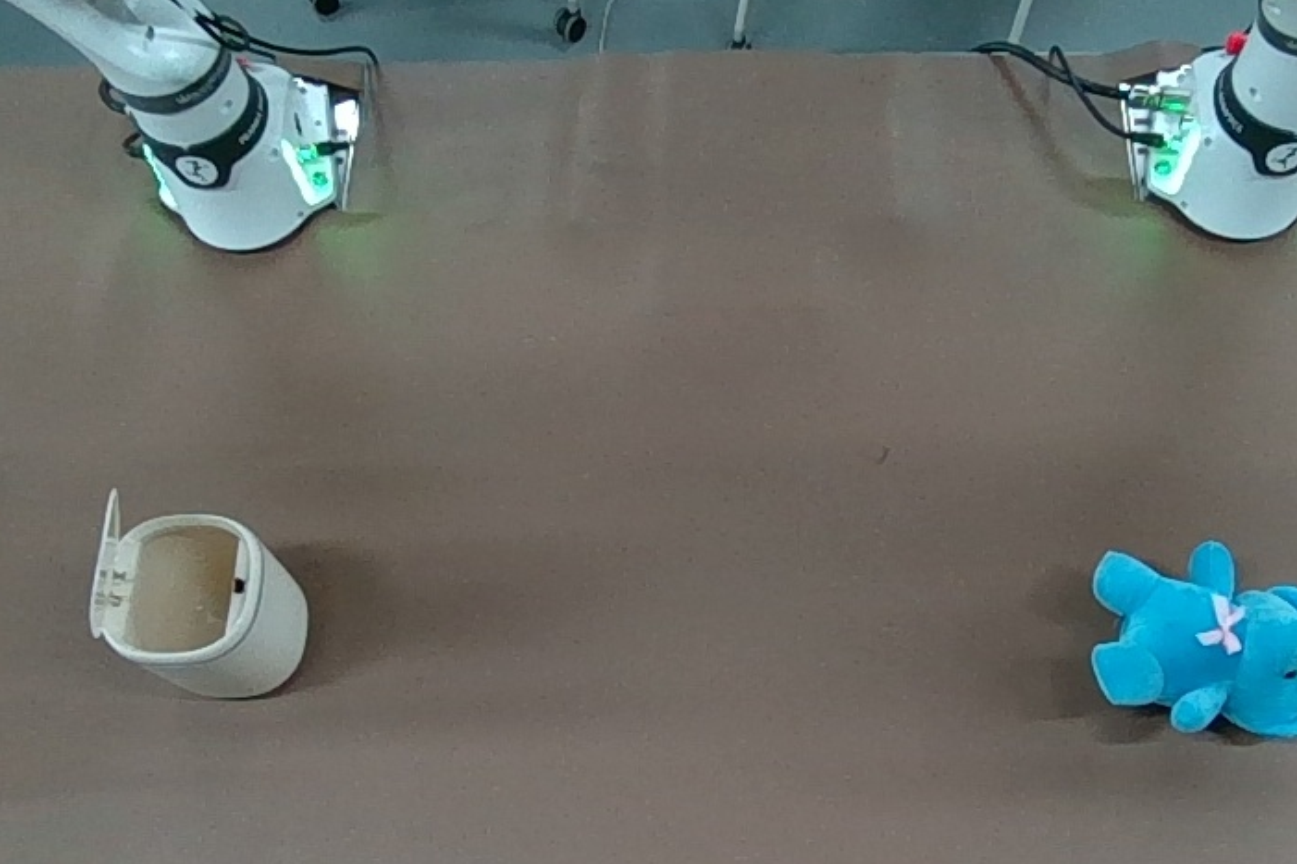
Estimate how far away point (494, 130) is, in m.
1.342
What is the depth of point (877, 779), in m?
1.079
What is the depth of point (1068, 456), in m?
1.191
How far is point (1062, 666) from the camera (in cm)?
111.0
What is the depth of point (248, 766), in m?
1.099
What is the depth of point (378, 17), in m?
2.439
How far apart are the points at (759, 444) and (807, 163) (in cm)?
34.1
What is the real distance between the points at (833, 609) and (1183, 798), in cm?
35.0
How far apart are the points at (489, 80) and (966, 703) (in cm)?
87.7
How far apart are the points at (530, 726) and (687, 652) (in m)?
0.158
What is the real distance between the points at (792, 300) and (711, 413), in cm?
14.7
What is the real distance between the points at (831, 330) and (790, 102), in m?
0.294
